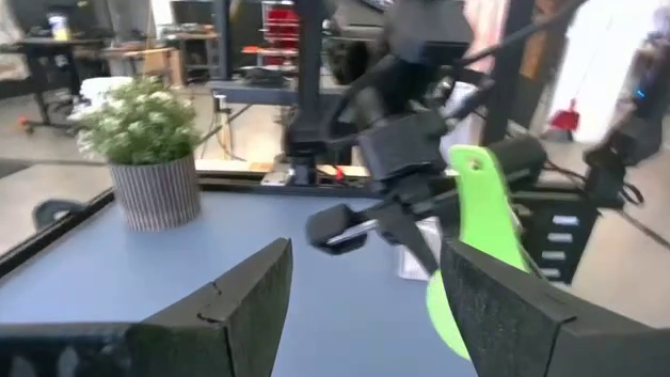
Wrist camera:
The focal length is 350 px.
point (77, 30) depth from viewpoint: 3.77 meters
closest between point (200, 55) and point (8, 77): point (8, 77)
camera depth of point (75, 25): 3.74 meters
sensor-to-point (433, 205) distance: 0.25 meters
